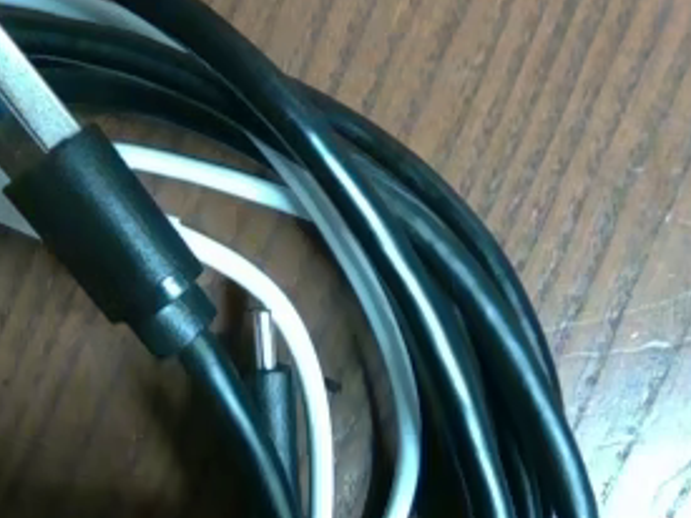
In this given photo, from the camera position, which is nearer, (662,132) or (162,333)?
(162,333)

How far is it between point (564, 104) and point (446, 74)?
1.7cm

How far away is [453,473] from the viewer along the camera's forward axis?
102mm

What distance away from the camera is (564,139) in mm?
113

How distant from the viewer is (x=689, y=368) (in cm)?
11.1

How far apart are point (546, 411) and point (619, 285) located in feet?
0.083

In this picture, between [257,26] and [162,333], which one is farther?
[257,26]

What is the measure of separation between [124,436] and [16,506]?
16 millimetres

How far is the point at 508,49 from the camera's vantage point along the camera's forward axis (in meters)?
0.114

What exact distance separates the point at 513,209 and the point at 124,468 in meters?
0.061

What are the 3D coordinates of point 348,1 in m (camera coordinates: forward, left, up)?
(0.112, 0.000, 0.034)

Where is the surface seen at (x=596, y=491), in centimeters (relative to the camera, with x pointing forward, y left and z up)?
(10.7, -3.3, -3.1)

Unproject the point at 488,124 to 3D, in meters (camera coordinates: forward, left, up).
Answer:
(0.112, -0.019, 0.018)

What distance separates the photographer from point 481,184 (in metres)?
0.111

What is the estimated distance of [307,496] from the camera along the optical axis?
3.95 inches

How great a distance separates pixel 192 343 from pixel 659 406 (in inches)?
2.50

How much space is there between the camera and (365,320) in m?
0.105

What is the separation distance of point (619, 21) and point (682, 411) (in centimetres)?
5.4

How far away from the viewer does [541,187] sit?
0.367 ft

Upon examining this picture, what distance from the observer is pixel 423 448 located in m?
0.101
